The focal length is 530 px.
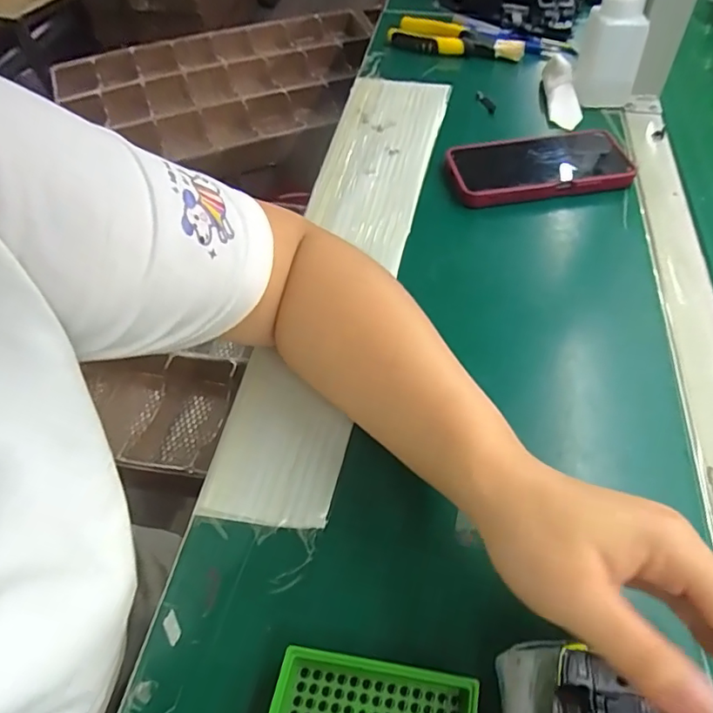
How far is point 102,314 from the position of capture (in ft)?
0.882

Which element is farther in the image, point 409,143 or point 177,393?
point 177,393

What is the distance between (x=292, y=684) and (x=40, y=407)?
0.169 m

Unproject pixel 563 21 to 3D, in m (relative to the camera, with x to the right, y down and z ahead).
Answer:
(0.266, -0.422, 0.692)

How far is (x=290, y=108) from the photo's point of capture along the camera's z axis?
1.075m

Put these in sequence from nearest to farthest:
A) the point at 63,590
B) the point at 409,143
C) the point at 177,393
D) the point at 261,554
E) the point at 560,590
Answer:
the point at 560,590
the point at 63,590
the point at 261,554
the point at 409,143
the point at 177,393

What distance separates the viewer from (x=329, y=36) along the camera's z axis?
1.231 m

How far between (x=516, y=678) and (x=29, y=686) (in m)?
0.206

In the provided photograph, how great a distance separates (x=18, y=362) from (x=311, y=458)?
0.154m

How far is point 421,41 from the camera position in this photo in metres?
0.690

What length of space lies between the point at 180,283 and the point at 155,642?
0.183 m

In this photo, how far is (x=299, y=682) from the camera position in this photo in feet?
0.788

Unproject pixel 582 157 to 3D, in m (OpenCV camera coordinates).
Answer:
(0.267, -0.231, 0.620)

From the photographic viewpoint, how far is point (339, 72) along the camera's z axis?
1132mm

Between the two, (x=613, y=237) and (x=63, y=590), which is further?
(x=613, y=237)

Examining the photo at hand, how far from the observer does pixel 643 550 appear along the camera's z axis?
18.2 cm

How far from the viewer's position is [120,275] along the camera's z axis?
264 millimetres

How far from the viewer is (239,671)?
257 millimetres

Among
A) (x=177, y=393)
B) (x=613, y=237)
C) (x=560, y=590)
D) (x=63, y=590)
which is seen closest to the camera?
(x=560, y=590)

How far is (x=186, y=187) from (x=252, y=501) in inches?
6.89

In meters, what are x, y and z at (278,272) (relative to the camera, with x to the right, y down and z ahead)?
(-0.046, -0.050, 0.340)

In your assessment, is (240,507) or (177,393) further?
(177,393)

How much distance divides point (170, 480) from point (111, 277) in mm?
386
